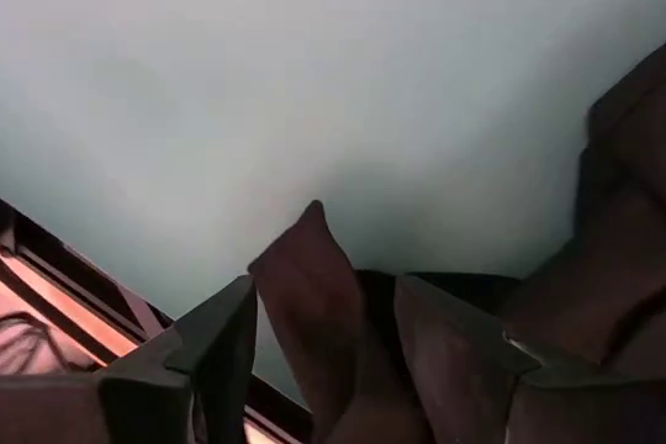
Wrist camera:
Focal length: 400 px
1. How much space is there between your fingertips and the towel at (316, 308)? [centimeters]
Around 5.3cm, I'd say.
